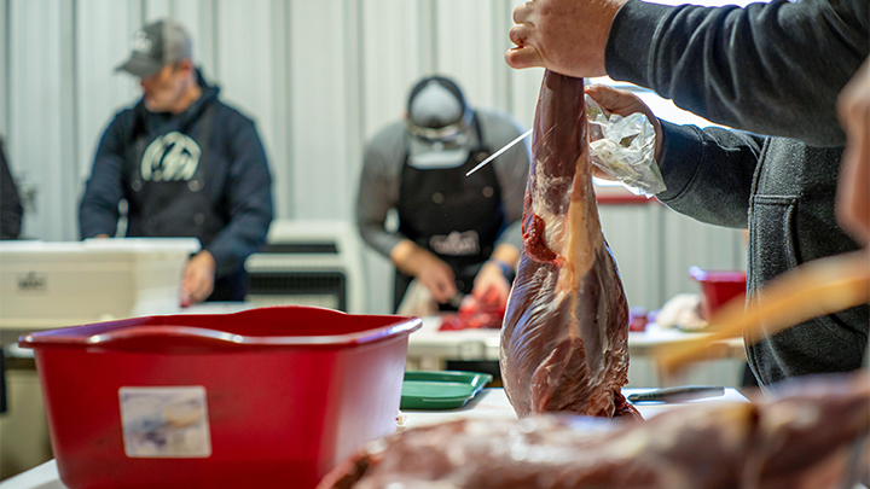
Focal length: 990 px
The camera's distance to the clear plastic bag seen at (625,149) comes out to 5 ft.
